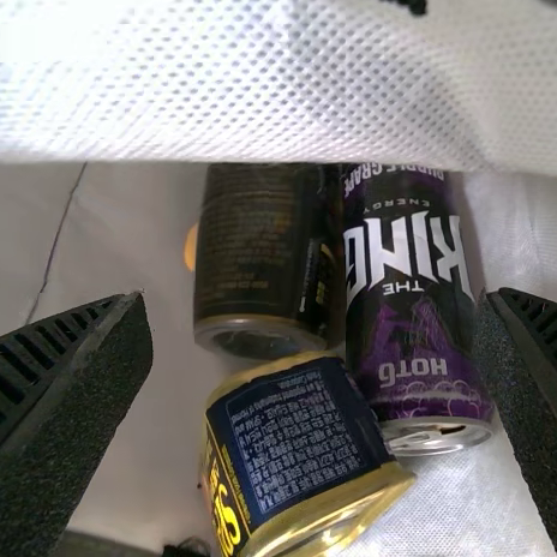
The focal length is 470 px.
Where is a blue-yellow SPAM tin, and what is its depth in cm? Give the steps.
Pixel: (292, 448)
Endpoints: (210, 511), (371, 411)
Size in pixels = √((371 − 210)² + (511 − 411)²) = 190 px
Real size ≈ 6.5 cm
Depth = focal length × real size ÷ size in pixels = 470 × 6.5 ÷ 190 = 16.1 cm
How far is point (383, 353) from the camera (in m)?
0.178
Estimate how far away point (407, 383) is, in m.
0.170
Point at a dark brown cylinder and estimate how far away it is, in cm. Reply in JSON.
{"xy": [255, 256], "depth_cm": 21.2}
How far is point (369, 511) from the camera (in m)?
0.160
